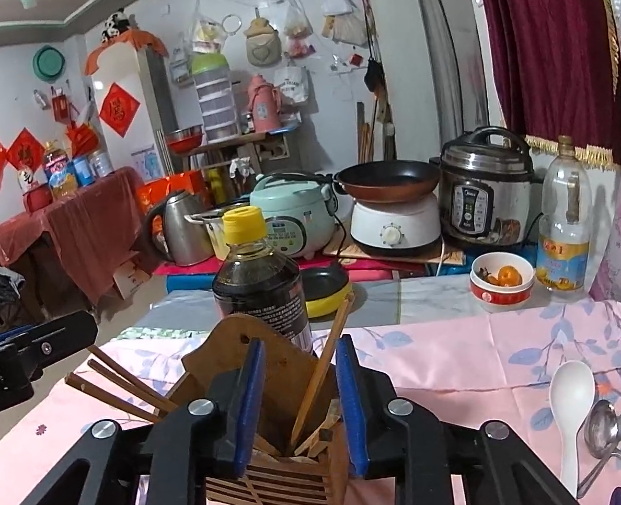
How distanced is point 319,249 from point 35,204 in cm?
146.3

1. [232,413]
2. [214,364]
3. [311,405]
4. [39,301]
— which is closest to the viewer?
[232,413]

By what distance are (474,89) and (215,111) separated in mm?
1673

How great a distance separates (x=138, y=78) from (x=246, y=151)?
1021mm

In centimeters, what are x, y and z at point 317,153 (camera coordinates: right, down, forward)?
(5.3, -71.3, 225.8)

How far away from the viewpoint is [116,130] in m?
2.001

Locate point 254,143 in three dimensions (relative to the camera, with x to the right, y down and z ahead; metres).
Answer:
(-0.347, -0.683, 1.914)

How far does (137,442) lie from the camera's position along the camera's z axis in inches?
2.37

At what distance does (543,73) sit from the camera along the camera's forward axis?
0.524m

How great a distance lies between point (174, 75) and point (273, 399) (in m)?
2.564

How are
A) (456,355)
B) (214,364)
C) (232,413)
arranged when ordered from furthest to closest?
(456,355)
(214,364)
(232,413)

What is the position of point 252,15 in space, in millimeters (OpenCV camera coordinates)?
(-399, -1697, 1821)

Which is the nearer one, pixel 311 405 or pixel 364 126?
pixel 311 405

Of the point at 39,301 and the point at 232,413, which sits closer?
the point at 232,413

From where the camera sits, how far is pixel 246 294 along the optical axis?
0.238m

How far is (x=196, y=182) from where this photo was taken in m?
1.845

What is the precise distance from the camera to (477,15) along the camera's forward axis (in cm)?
77.6

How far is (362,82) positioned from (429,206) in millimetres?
1645

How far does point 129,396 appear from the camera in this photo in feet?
1.356

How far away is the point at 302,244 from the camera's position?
2.598 feet

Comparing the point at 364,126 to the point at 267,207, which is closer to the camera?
the point at 267,207

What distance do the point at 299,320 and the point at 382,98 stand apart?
2043mm

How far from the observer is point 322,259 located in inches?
32.12
